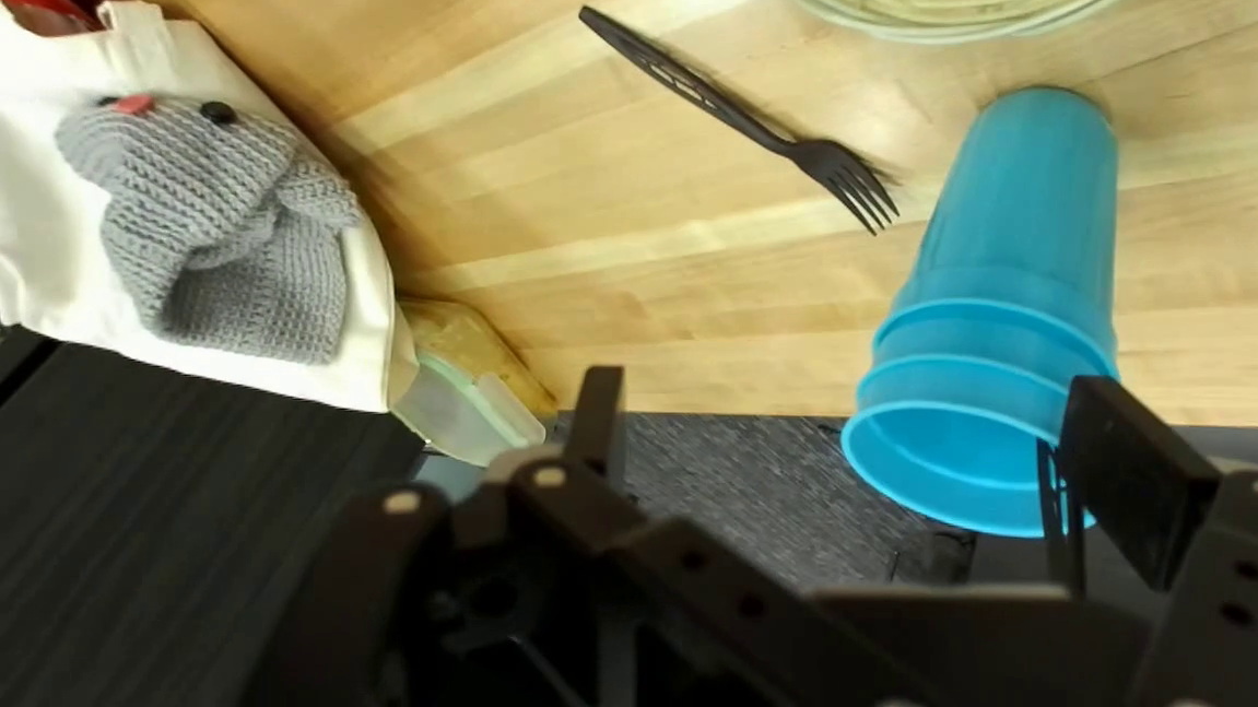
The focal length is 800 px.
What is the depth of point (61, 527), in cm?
76.9
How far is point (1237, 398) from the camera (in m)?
0.395
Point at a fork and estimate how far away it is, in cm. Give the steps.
Location: (753, 128)
Edge pixels: (626, 25), (897, 217)
Apparent size = sqrt((897 - 626)^2 + (217 - 25)^2) = 332 px
True size ≈ 15.3 cm
Depth = focal length * true size / apparent size = 800 * 15.3 / 332 = 36.9 cm
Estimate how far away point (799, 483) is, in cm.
323.6
